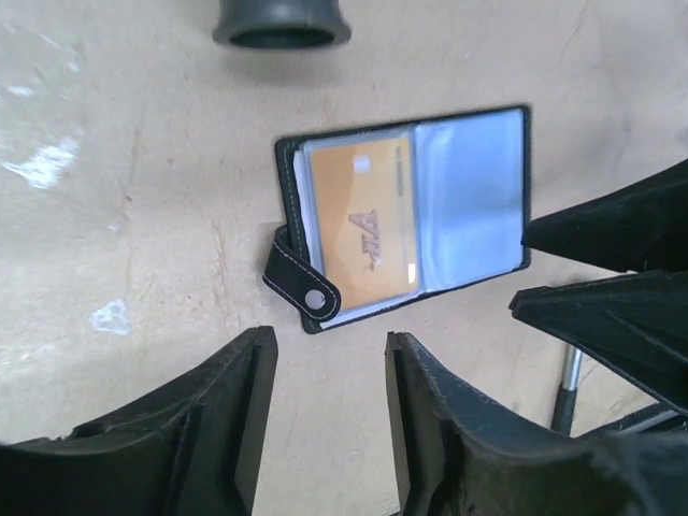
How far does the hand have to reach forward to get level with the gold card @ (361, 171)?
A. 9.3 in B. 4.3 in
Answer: B
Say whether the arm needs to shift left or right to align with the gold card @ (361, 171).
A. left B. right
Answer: B
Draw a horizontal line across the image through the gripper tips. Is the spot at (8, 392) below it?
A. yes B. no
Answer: A
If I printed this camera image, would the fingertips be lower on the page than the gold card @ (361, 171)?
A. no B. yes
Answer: B
